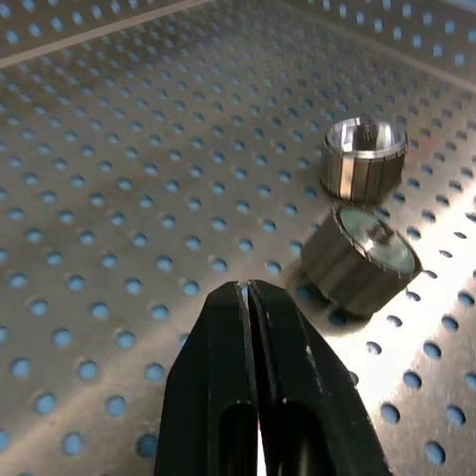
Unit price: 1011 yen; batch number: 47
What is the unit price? The unit price is 1011 yen.
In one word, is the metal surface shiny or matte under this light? Shiny
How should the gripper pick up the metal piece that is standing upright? Grip it gently by its sides
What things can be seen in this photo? Two short metal cylinders, a perforated metal surface and a black gripper.
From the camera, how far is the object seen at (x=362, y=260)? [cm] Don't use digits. thirteen centimetres
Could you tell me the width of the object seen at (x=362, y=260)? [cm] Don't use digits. four centimetres
